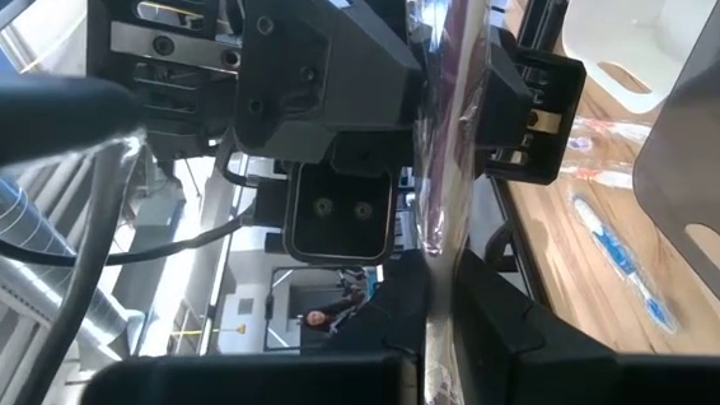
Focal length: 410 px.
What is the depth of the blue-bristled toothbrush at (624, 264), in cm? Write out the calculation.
True size ≈ 17.0 cm
Endpoints: (578, 197), (672, 333)
Size in pixels = sqrt((672 - 578)^2 + (333 - 197)^2) = 165 px
Distance = focal length * true size / size in pixels = 410 * 17.0 / 165 = 42.2 cm
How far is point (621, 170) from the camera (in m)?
0.39
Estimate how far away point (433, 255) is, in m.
0.10
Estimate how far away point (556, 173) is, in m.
0.18
